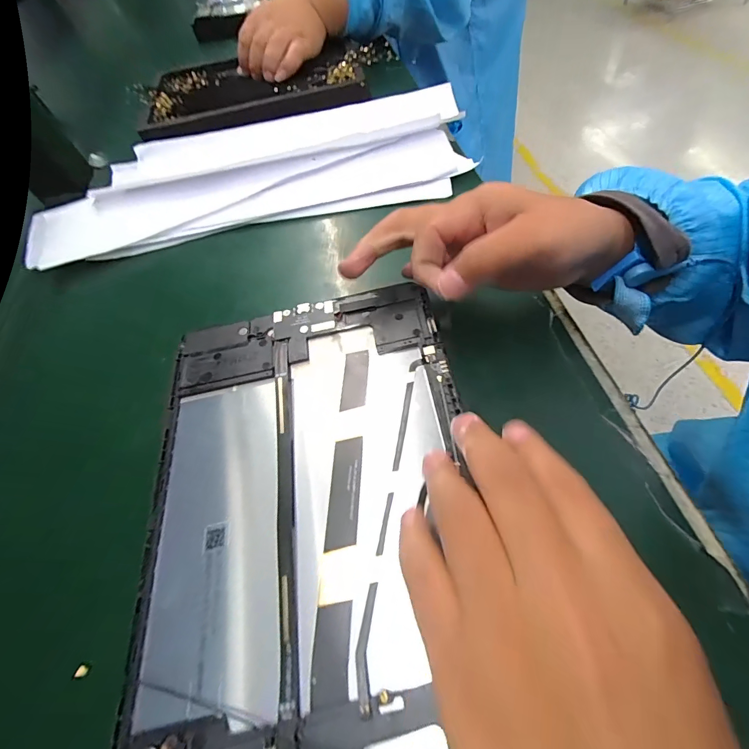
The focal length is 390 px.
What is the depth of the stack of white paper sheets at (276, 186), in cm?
35.3
